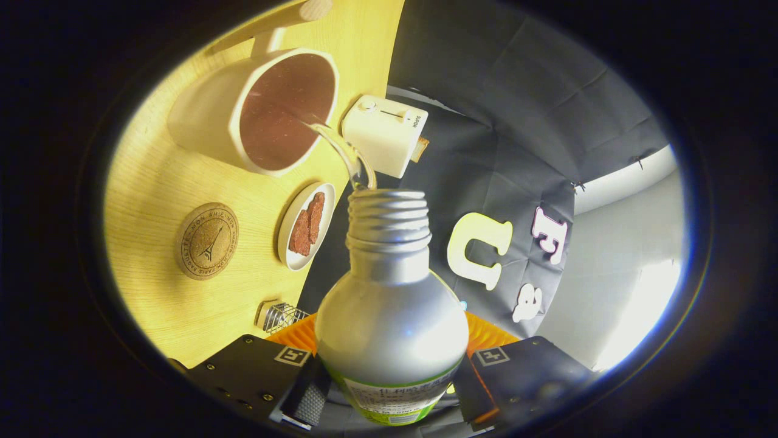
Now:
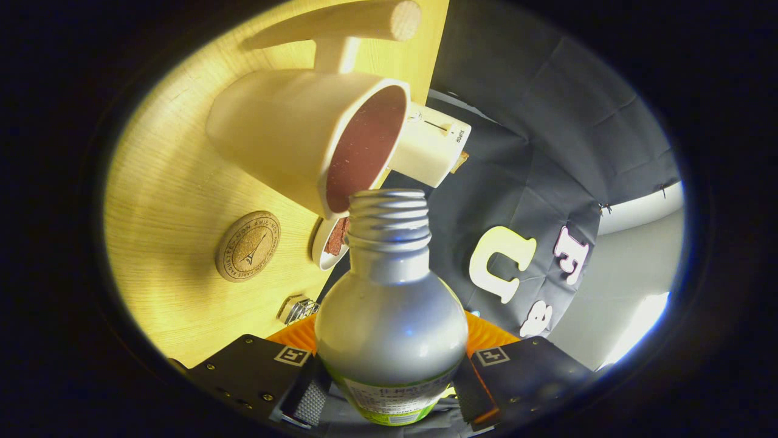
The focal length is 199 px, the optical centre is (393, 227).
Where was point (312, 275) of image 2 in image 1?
[287, 277]
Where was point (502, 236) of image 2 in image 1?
[476, 223]
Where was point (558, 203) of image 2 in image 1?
[529, 185]
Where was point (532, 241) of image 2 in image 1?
[508, 224]
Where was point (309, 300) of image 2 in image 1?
[284, 304]
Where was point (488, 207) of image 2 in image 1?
[458, 195]
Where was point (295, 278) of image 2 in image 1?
[266, 280]
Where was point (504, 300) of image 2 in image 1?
[489, 287]
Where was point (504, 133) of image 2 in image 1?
[467, 122]
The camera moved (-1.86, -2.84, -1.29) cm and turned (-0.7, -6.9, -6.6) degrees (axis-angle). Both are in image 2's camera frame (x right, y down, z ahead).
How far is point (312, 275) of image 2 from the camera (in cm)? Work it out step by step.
In image 1: (287, 277)
Lens distortion: too large to triangulate
Depth ≈ 42.4 cm
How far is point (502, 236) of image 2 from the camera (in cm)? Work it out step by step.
In image 1: (476, 223)
Lens distortion: too large to triangulate
Depth ≈ 74.1 cm
